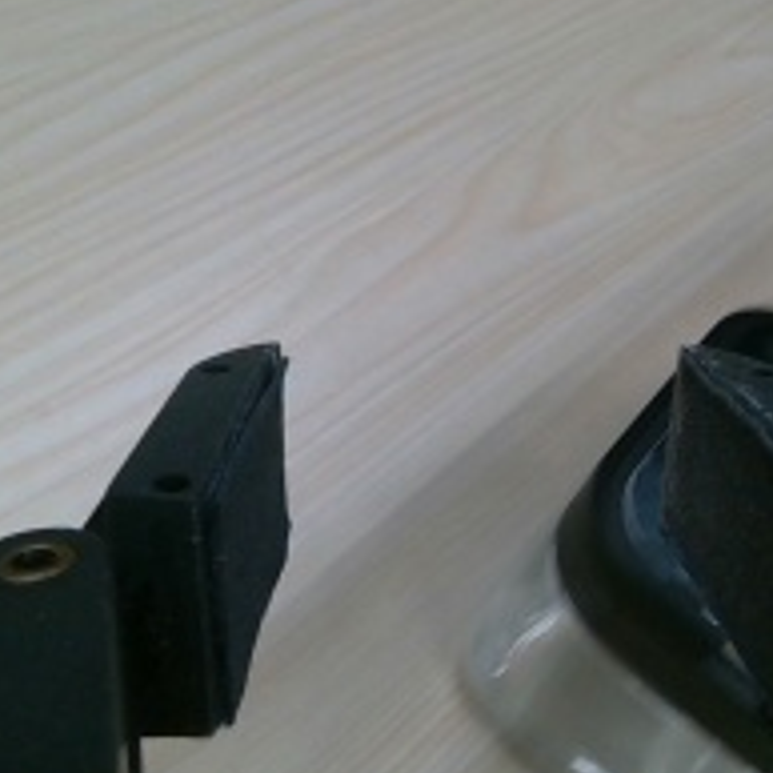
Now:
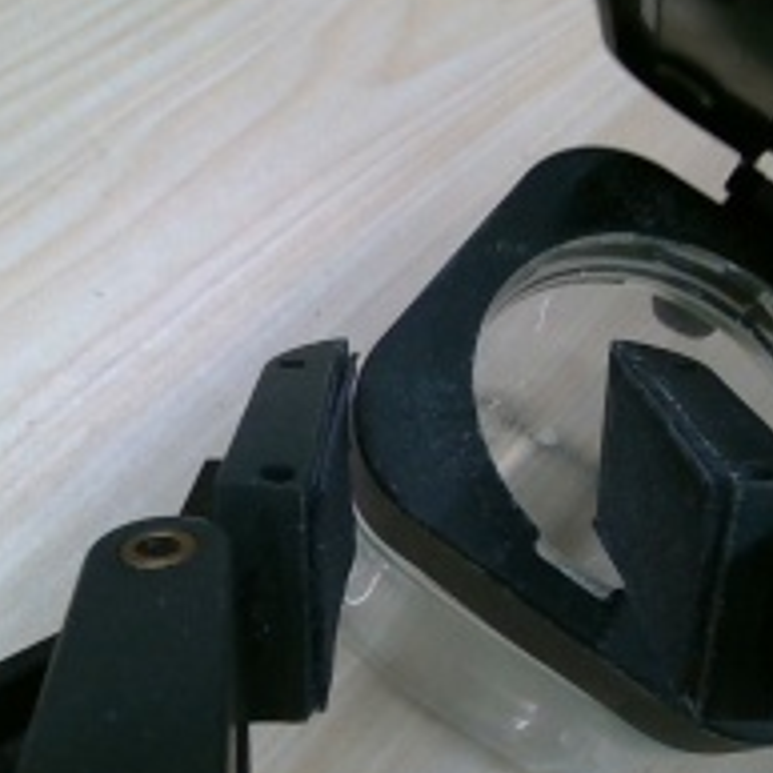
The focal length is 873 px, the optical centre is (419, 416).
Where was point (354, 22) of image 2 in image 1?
[497, 174]
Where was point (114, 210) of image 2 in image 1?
[296, 319]
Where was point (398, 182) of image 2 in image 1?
[533, 316]
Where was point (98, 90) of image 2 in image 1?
[284, 215]
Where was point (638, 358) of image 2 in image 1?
on the gripper
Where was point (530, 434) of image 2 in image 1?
hidden
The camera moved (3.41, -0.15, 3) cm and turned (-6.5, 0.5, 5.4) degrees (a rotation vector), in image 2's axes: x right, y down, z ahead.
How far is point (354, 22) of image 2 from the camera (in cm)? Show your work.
In image 1: (497, 174)
Lens distortion: small
Without the rotation = (497, 174) rotated by (6.5, -0.5, -5.4) degrees = (463, 57)
Shift in x = 463 - 354 = 109 px
Pixels from centre = 463 - 419 = 44 px
Depth = (focal length * move right - pixels from centre * move ahead) / shift = (873 * 3.41 - 44 * 3) / 109 = (2976.93 - 132) / 109 = 2844.93 / 109 = 26.1 cm
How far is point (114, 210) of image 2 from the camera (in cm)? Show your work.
In image 1: (296, 319)
Lens distortion: small
Without the rotation = (296, 319) rotated by (6.5, -0.5, -5.4) degrees = (272, 230)
Shift in x = 272 - 114 = 158 px
Pixels from centre = 272 - 419 = -147 px
Depth = (focal length * move right - pixels from centre * move ahead) / shift = (873 * 3.41 - (-147) * 3) / 158 = (2976.93 - (-441)) / 158 = 3417.93 / 158 = 21.6 cm
